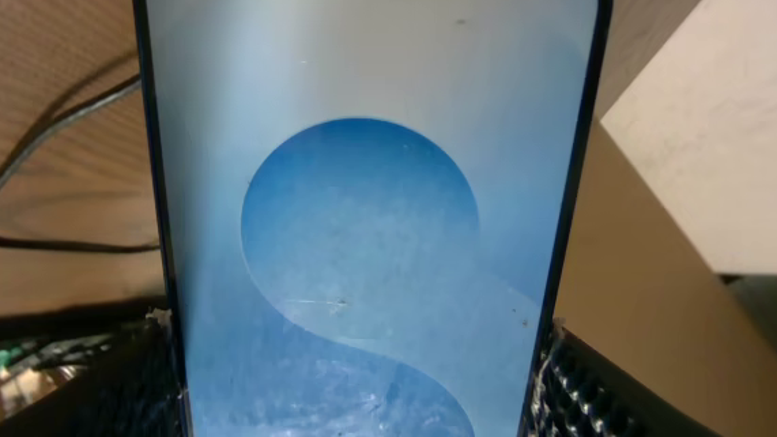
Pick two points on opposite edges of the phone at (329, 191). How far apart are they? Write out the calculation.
True size ≈ 7.5 cm
Opposite edges: (155, 191), (576, 191)
Apparent size = 576 - 155 = 421 px
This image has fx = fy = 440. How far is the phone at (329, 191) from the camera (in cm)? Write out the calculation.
Depth = focal length * true size / apparent size = 440 * 7.5 / 421 = 7.8 cm
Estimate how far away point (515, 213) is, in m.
0.079
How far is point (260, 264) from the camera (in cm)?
8.3
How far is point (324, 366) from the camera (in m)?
0.089
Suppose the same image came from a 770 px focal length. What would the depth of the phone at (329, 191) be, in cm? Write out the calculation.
Depth = focal length * true size / apparent size = 770 * 7.5 / 421 = 13.7 cm
